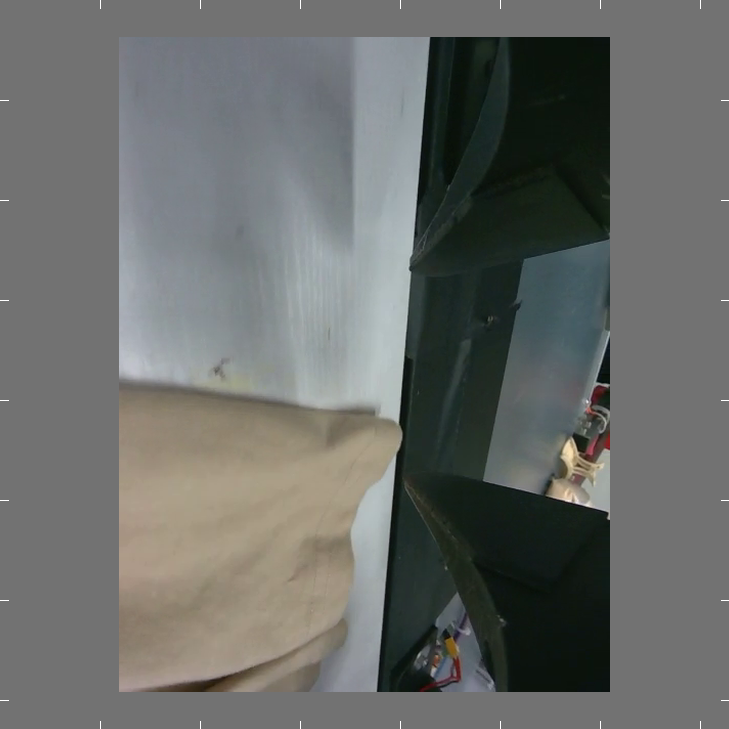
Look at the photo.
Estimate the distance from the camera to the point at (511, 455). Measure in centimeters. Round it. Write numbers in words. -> Forty-five centimetres.
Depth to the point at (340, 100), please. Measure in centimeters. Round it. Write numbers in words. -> Fourteen centimetres.
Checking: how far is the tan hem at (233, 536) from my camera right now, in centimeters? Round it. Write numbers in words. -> Seventeen centimetres.
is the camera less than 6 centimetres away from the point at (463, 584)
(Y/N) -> N.
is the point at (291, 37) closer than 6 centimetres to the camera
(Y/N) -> N.
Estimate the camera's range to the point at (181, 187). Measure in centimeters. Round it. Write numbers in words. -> Eleven centimetres.
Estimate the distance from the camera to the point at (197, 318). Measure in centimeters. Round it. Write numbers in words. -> Twelve centimetres.
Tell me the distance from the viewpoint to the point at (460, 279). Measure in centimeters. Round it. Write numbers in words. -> Twenty-four centimetres.
